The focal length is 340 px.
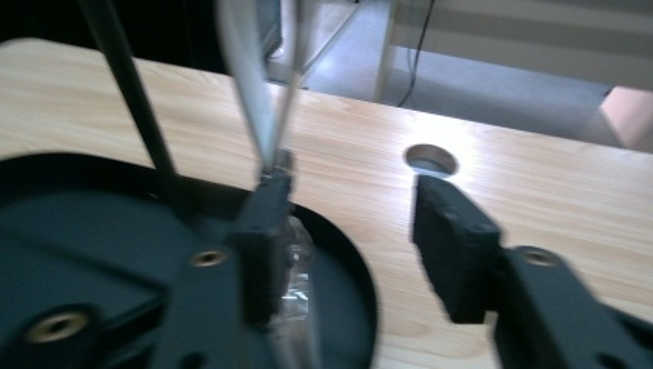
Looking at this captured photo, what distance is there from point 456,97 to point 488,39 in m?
0.59

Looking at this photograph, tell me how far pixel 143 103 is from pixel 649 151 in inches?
73.94

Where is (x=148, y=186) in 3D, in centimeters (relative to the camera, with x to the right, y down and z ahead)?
(-13.1, 0.2, 24.7)

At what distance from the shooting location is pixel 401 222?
0.837 feet

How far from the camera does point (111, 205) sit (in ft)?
0.81

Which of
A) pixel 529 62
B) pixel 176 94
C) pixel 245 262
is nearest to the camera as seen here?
pixel 245 262

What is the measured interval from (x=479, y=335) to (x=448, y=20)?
1284mm

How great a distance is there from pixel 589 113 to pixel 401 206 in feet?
6.71

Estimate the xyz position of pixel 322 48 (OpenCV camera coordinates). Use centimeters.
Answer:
(-2.1, -88.8, 218.2)

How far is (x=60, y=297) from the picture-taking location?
0.20 meters

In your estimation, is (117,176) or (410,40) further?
(410,40)

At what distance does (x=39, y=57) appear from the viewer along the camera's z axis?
1.358ft

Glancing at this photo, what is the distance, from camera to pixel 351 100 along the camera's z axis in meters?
0.38

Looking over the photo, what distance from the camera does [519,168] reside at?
0.31 m

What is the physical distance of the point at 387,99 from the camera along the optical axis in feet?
5.53

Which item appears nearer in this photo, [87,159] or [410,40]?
[87,159]

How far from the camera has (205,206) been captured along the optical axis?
0.24m
